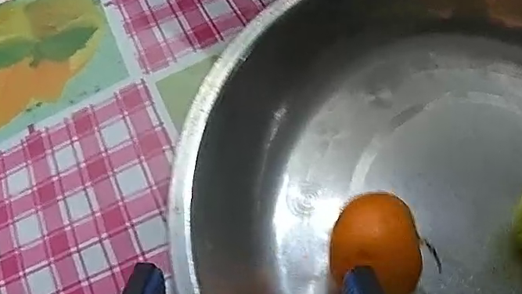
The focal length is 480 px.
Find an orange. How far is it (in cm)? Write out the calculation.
Location: (372, 231)
Edges: (332, 228), (421, 258)
Span in the image = sqrt((421 - 332)**2 + (258 - 228)**2) = 94 px
Physical span ~ 3.0 cm
Distance = focal length * physical span / span in the image = 480 * 3.0 / 94 = 15.3 cm
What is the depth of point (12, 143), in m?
0.218
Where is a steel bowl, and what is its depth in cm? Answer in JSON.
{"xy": [407, 79], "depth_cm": 20.6}
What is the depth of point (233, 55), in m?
0.183
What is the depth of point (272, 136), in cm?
19.2
